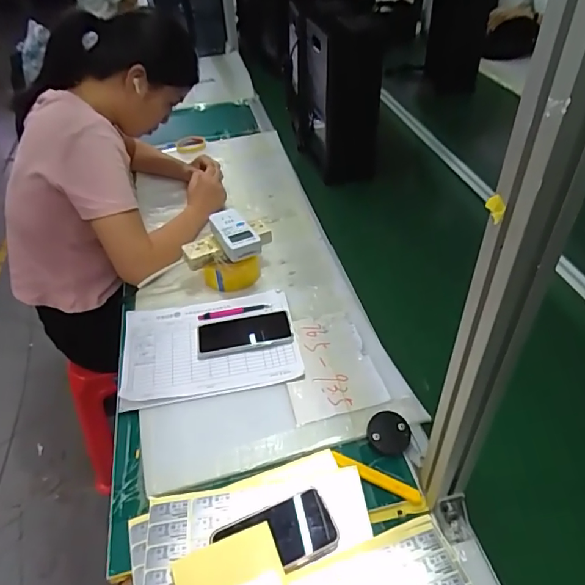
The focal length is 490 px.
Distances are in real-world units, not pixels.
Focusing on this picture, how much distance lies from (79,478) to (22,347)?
774mm

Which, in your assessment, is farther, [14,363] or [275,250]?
[14,363]

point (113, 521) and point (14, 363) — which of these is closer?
point (113, 521)

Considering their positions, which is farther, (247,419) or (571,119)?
(247,419)

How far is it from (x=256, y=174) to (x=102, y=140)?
521mm

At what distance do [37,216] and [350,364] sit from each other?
0.68 metres

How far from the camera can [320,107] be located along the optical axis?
1.29 m

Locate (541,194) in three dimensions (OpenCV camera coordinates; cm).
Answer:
(16.3, -6.4, 31.8)

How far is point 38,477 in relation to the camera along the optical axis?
4.840ft

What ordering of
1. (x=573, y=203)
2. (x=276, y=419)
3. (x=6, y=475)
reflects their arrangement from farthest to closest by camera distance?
1. (x=6, y=475)
2. (x=276, y=419)
3. (x=573, y=203)

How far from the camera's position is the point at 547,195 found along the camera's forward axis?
31.9 cm

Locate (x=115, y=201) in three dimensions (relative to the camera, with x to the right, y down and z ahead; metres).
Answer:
(-0.330, -0.170, 0.903)

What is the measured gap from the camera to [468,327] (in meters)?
0.43

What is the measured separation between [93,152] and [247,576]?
73.8 centimetres

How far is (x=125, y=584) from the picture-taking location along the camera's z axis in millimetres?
581

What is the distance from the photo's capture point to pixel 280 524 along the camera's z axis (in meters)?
0.61

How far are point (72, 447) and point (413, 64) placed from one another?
1830 mm

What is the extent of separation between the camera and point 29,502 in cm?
140.4

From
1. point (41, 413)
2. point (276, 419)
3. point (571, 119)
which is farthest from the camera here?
point (41, 413)

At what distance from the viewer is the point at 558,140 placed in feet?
0.94

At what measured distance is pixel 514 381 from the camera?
0.81 m

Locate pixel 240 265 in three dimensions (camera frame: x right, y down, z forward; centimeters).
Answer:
(-10.0, -5.3, 94.3)

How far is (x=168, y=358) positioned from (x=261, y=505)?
316 millimetres
